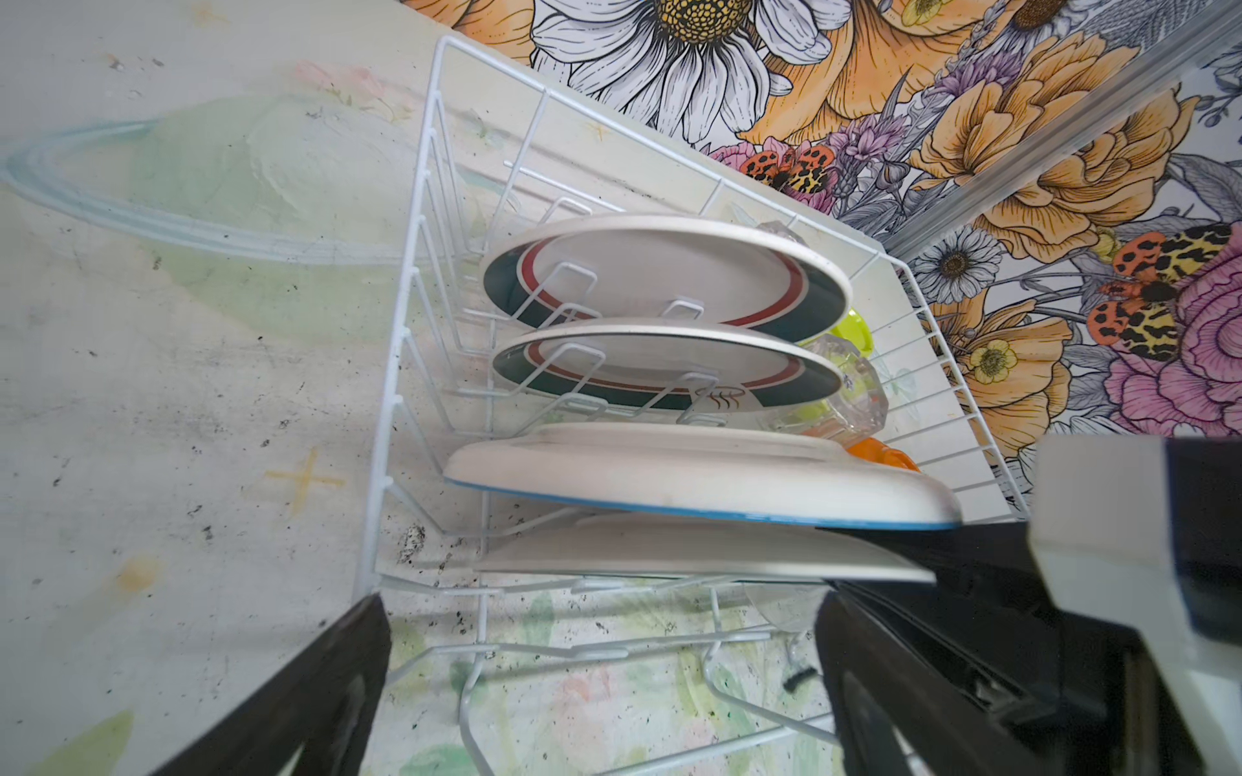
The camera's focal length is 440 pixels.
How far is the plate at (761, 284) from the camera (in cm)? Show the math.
Real size ≈ 16.1 cm
Edge pixels: (482, 263), (850, 285)
Size in the image = sqrt((850 - 482)^2 + (285 - 263)^2) = 369 px
Distance from the camera = focal length * real size / size in the image = 440 * 16.1 / 369 = 19.2 cm
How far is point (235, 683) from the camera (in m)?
0.176
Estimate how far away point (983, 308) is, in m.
0.698
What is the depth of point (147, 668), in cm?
16.7
